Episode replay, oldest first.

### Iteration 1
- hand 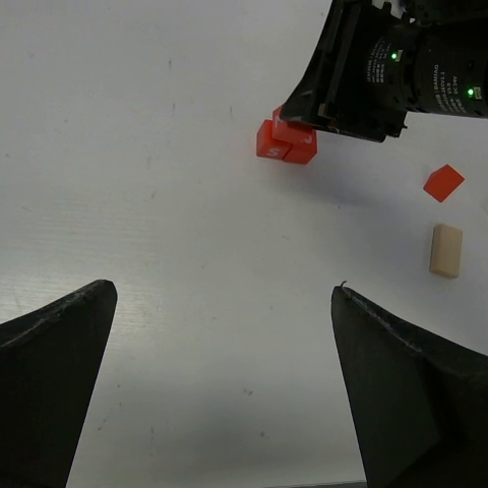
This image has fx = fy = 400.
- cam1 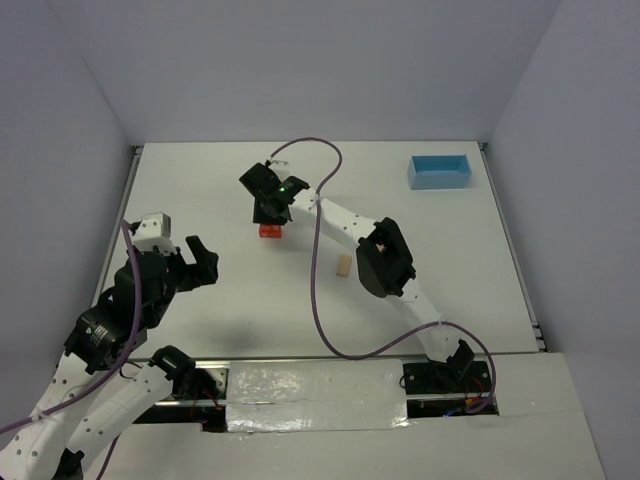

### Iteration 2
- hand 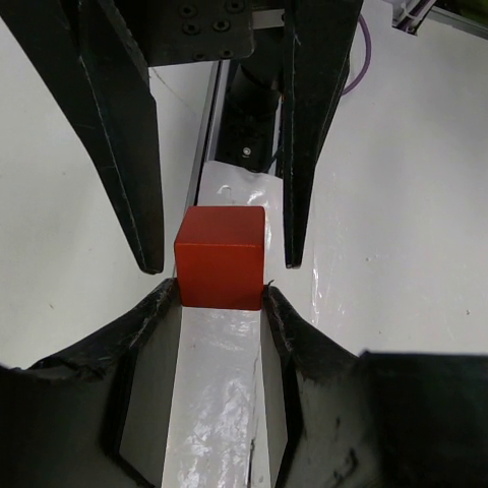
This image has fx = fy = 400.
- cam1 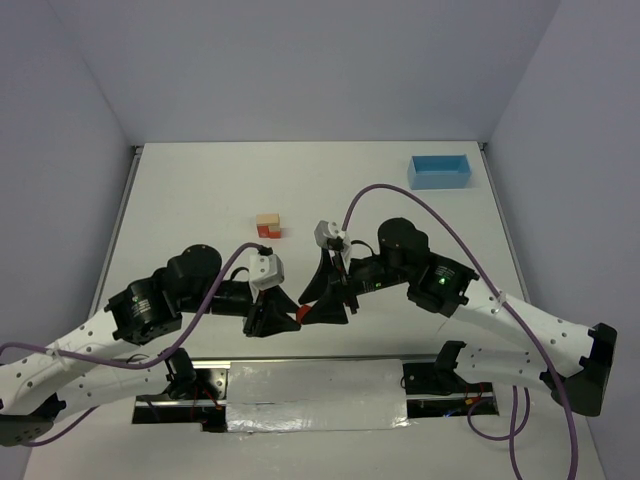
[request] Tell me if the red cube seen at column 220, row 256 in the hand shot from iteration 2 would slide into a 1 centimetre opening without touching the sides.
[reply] No
